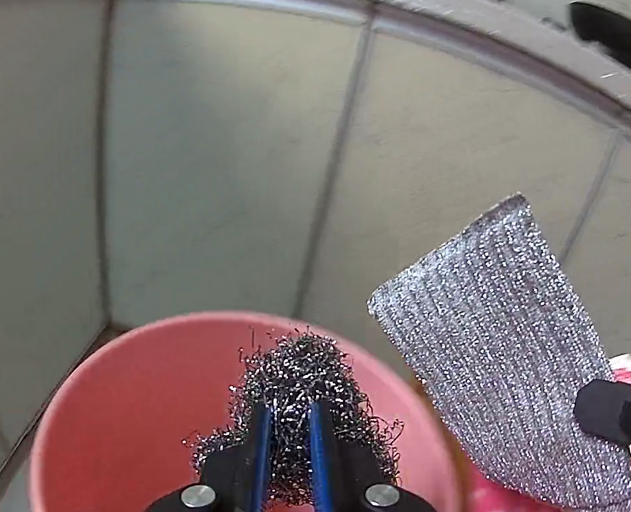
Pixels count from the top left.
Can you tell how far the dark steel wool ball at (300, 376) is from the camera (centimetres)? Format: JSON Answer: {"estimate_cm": 12.8}
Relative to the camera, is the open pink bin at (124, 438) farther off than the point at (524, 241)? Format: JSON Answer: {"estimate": true}
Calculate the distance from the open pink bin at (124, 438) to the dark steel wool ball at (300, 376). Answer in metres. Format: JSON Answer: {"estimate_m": 0.186}
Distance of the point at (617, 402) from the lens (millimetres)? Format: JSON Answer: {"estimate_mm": 107}
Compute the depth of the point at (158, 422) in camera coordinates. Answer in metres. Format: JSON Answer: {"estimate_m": 0.271}
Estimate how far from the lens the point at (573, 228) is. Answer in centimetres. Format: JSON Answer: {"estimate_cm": 57.7}
